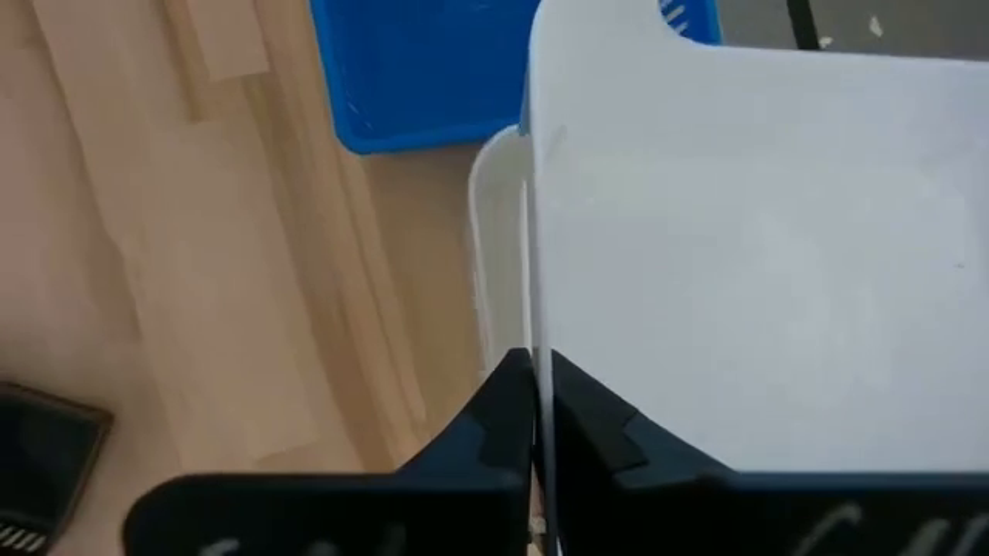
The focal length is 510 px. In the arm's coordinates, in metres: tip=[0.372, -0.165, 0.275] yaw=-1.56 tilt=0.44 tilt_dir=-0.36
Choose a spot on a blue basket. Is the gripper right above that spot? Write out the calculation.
Blue basket: at (455, 40)
Spot straight below the gripper: (445, 323)
Error right in the image: about 0.004 m
Error up in the image: about 0.214 m
Image right, in the arm's axes = (cos(yaw), sin(yaw)) = (cos(-1.56), sin(-1.56)) = (0.011, -1.000)
Image up, in the arm's axes = (-sin(yaw), cos(yaw)) = (1.000, 0.011)
Move = error right * image right + error up * image up = 0.004 * (0.011, -1.000) + 0.214 * (1.000, 0.011) = (0.214, -0.002) m
Goal = tip + move = (0.372, -0.165) + (0.214, -0.002) = (0.586, -0.167) m
Distance to move = sqrt(0.214^2 + (-0.002)^2) = 0.214 m
Lined up (within 0.02 m)? 0.214 >= 0.02, so no
